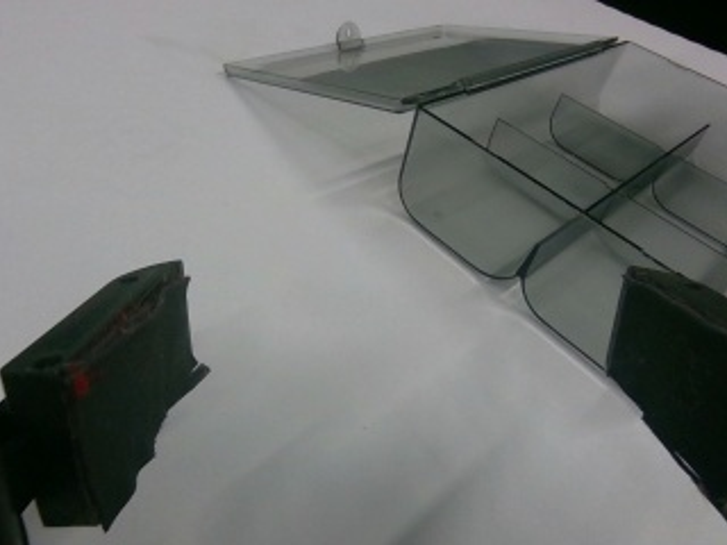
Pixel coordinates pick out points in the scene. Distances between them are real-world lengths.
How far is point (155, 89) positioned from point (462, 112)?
0.475 ft

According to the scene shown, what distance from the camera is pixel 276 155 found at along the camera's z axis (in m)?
0.21

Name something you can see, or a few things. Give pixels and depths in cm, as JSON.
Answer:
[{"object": "box", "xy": [510, 194], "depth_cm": 15.7}]

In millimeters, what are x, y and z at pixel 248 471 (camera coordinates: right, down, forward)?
(-28, 48, 118)

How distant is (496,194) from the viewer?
6.33 inches

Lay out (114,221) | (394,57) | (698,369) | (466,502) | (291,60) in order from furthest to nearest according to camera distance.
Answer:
(394,57) → (291,60) → (114,221) → (466,502) → (698,369)

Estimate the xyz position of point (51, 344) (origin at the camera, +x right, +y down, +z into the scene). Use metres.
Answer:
(-0.041, 0.009, 0.063)

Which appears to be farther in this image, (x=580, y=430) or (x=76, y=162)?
(x=76, y=162)

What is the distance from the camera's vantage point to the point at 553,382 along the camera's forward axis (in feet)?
0.51

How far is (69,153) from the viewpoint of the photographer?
187 millimetres

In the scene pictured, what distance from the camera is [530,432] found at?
140 mm

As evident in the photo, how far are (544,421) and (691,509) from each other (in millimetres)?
43

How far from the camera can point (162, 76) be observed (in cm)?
24.1

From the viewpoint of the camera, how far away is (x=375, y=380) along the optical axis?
0.14 meters

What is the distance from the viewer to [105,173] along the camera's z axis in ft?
0.60

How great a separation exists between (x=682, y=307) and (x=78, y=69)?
0.26m

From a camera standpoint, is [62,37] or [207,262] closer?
[207,262]

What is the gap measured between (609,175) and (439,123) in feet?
0.42
